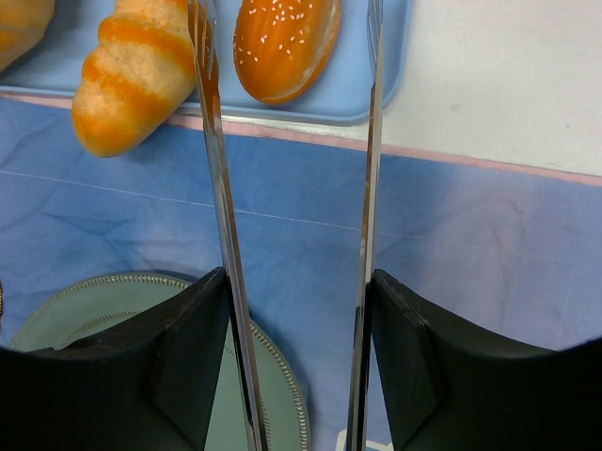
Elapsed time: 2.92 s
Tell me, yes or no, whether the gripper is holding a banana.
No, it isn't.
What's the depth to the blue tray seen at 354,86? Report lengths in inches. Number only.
8.9
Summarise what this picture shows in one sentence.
A gripper with two long metallic fingers is held over a blue surface with a round green object at the lower left and bread-like items on a blue tray at the top.
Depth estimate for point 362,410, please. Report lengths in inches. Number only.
6.1
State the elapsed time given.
2.92 s
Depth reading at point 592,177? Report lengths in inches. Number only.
8.6
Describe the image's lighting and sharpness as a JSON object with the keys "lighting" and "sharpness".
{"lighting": "adequate and fairly even", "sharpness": "mostly clear, slightly soft"}
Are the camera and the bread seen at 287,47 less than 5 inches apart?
Nope.
